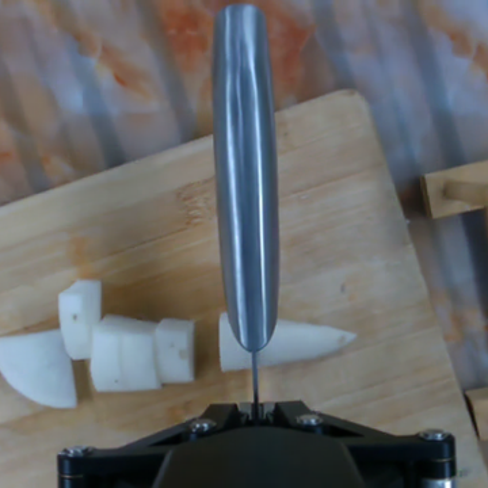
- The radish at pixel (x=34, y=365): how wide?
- Close to 1.2 inches.
